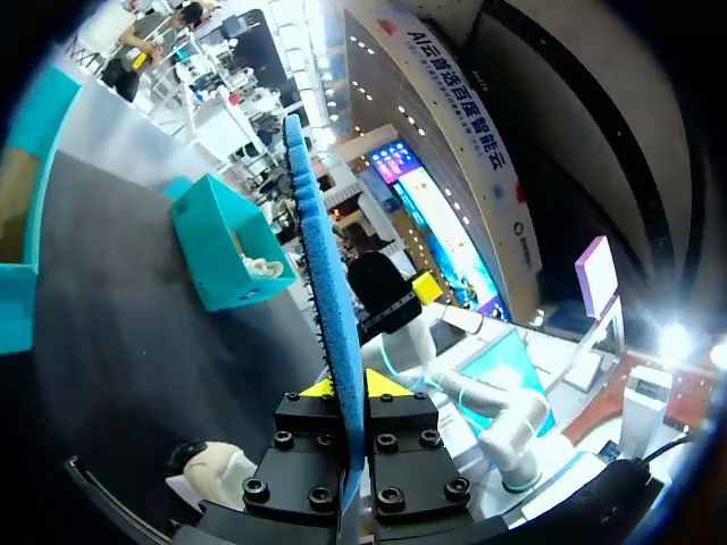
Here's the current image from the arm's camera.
how far the spot at pixel (428, 298) from the spot at pixel (327, 102)
In centimeters, please. Answer in JSON.
Answer: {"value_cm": 811}
please estimate depth for the spot at pixel (356, 85)
In centimeters, please. Answer in JSON.
Answer: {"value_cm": 588}
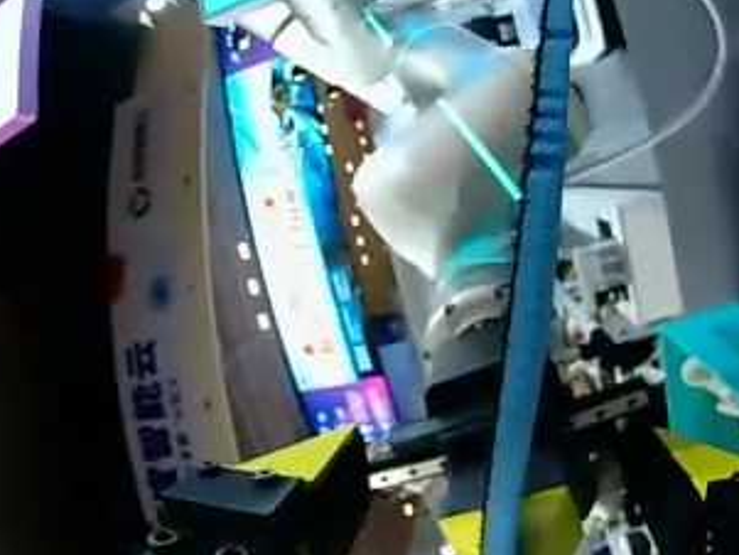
how far the spot at pixel (177, 308) from the spot at pixel (121, 146)
In centimeters, please. Answer in JSON.
Answer: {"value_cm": 205}
please estimate depth for the spot at pixel (452, 163)
In centimeters, please. Answer in JSON.
Answer: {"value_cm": 34}
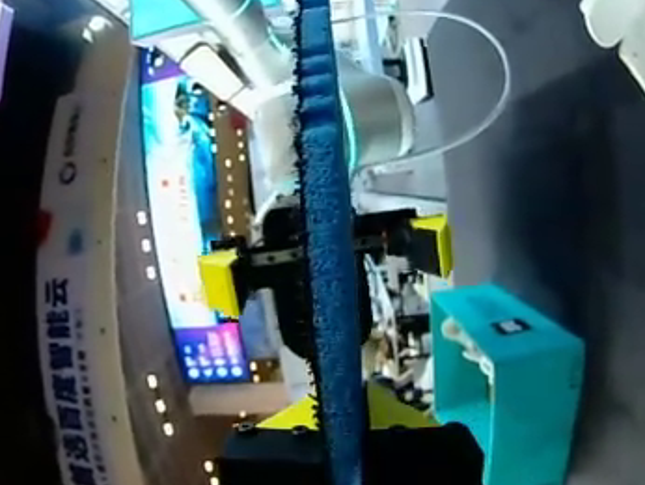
how far the spot at pixel (99, 355) from the spot at pixel (396, 319)
In centimeters, please. Answer in JSON.
Answer: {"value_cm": 458}
please estimate depth for the spot at pixel (181, 198)
In centimeters, please. Answer in JSON.
Answer: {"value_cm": 679}
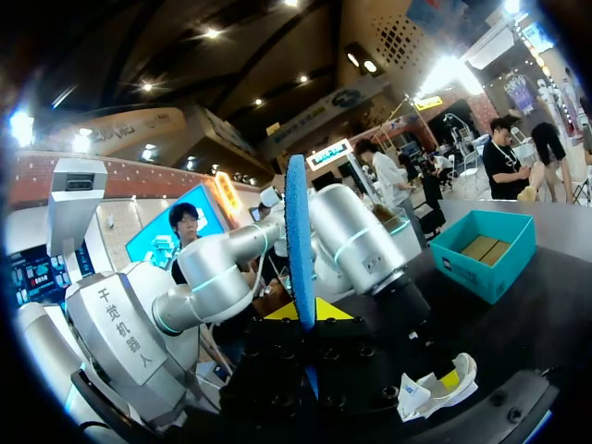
how far the spot at pixel (181, 309) from the spot at pixel (244, 203)
In centimeters, please. Answer in JSON.
Answer: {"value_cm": 551}
please estimate depth for the spot at pixel (181, 309)
In centimeters, please. Answer in JSON.
Answer: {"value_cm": 36}
